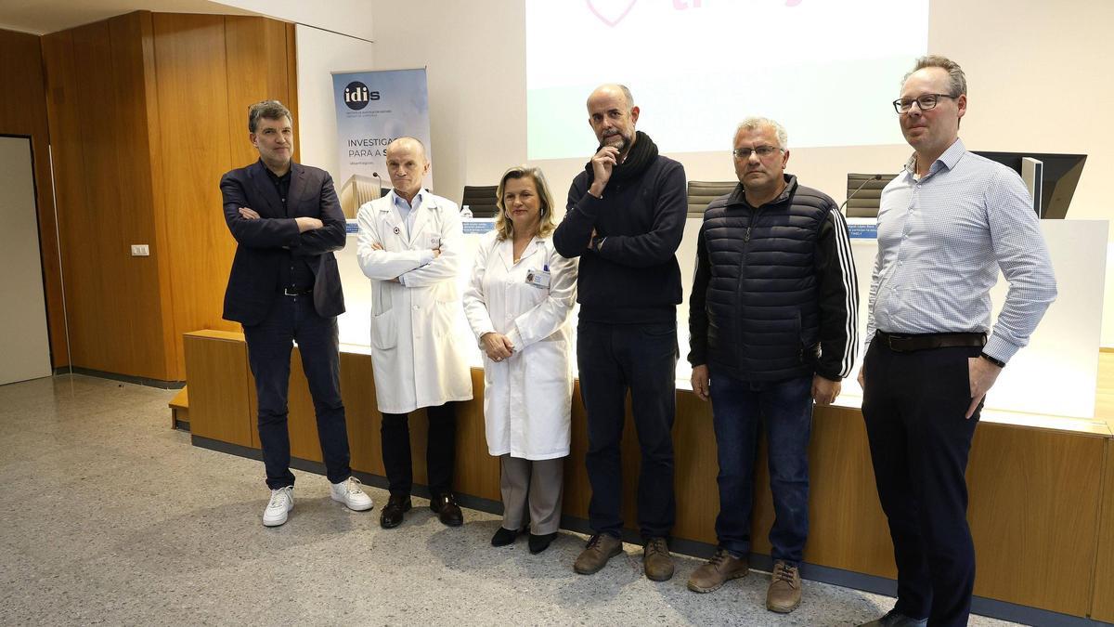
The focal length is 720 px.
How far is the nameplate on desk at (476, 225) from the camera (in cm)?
358.2
